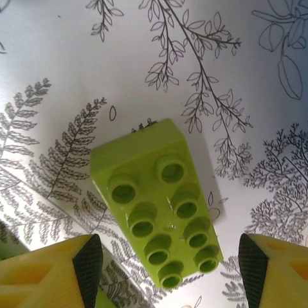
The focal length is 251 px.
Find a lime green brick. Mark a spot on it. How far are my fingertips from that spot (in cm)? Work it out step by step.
Where the fingertips would meet: pixel (170, 245), depth: about 9.4 cm
Lime green brick: pixel (157, 205), depth: about 8.4 cm
Ahead = object depth - fingertip depth = 8.4 - 9.4 = -1.0 cm
Right of the fingertips: about -0.5 cm
Down from the fingertips: about -1.7 cm
Total distance = sqrt(ahead^2 + right^2 + down^2) = sqrt((-1.0)^2 + (-0.5)^2 + (-1.7)^2) = 2.0 cm
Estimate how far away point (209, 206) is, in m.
0.118
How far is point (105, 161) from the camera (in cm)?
8.0
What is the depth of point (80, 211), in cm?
10.2
